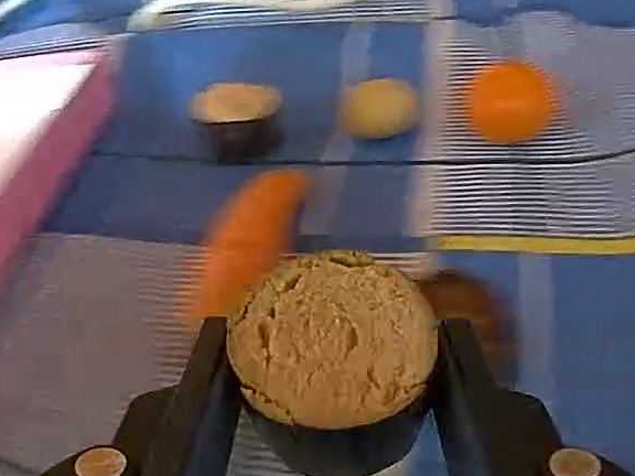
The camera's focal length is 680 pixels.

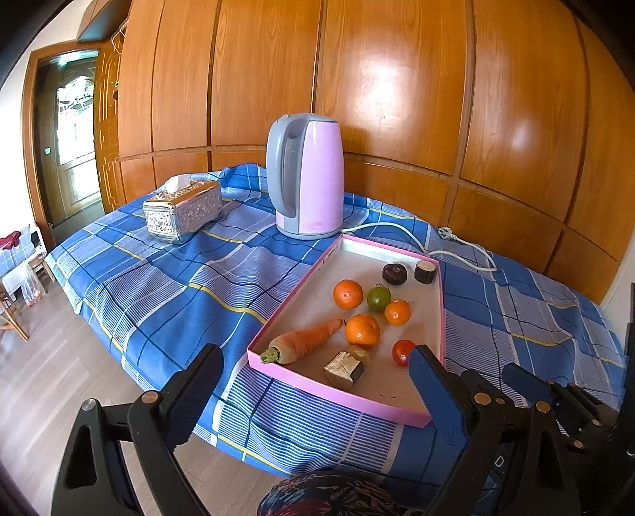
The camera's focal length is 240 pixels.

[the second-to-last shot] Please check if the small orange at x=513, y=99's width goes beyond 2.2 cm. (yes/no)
yes
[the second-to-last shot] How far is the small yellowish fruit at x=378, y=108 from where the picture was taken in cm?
27.9
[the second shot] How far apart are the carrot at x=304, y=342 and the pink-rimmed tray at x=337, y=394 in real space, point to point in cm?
6.1
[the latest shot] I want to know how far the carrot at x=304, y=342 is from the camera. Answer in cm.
23.0
